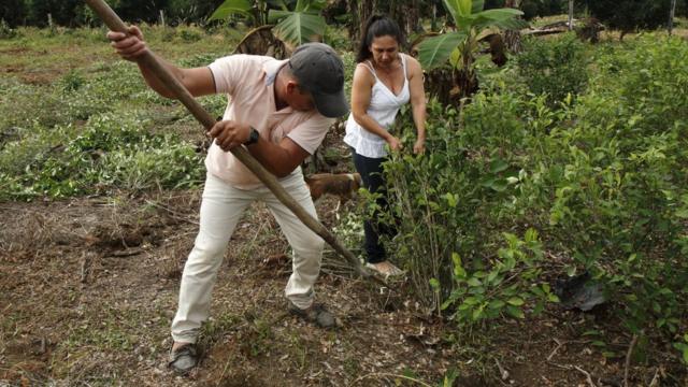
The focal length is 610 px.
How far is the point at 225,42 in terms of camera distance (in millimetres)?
19000

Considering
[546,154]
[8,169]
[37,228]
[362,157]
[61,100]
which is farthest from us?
[61,100]

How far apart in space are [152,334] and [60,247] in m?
1.45

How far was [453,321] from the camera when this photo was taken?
10.9 ft

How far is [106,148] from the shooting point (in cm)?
609

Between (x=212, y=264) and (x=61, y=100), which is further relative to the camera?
(x=61, y=100)

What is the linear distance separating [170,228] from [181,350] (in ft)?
5.94

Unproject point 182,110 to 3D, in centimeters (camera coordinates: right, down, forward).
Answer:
(-214, -110, 804)

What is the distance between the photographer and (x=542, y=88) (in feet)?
22.0

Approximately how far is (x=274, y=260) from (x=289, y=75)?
5.28 feet

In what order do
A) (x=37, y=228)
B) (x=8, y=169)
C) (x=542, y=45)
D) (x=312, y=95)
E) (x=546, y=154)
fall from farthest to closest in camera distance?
(x=542, y=45), (x=8, y=169), (x=37, y=228), (x=546, y=154), (x=312, y=95)

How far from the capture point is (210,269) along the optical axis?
2.82 metres

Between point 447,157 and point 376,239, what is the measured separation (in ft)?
3.11

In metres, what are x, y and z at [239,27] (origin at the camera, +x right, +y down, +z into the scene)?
(-1.56, -2.48, 9.08)

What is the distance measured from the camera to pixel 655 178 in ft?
8.23

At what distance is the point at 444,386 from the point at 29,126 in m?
6.31

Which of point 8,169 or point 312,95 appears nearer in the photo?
point 312,95

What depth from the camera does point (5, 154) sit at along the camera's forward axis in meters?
5.54

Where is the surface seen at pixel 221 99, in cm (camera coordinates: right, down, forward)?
(-169, -130, 844)

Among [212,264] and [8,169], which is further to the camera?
[8,169]

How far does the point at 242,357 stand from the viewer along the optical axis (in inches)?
116

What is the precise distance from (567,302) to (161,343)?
2.19 m

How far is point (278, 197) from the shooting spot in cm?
264
